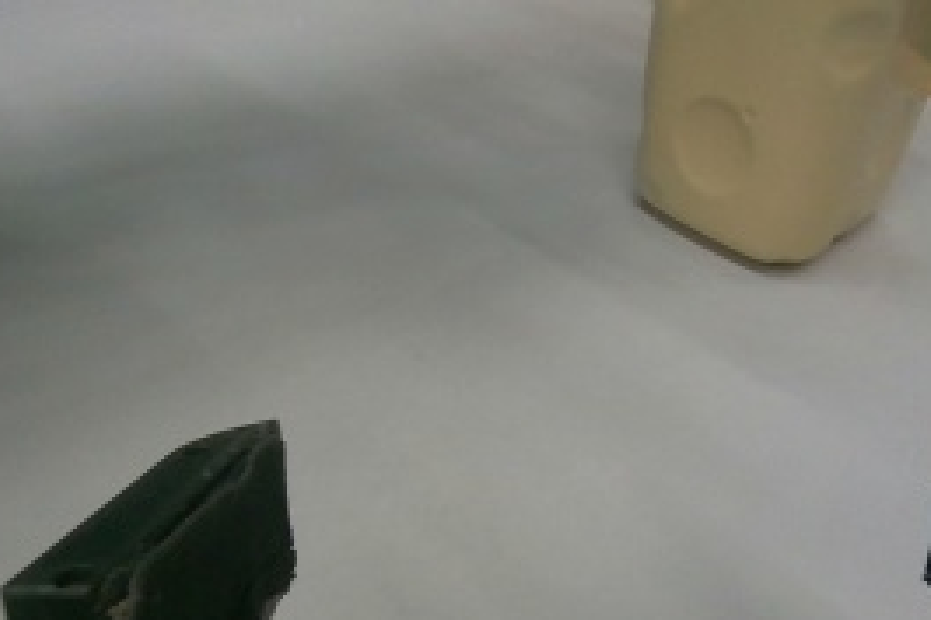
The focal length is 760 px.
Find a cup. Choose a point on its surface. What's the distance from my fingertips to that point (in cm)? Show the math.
Where the fingertips would meet: at (594, 464), depth ≈ 11.2 cm
Cup: at (782, 117), depth ≈ 23.5 cm
Ahead = object depth - fingertip depth = 23.5 - 11.2 = 12.3 cm
Right of the fingertips ≈ 6.8 cm
Down from the fingertips ≈ -10.0 cm
Total distance = √(ahead² + right² + down²) = √(12.3² + 6.8² + (-10.0)²) = 17.2 cm
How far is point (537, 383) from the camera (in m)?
0.24
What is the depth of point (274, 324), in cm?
25.6
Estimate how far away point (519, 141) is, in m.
0.34
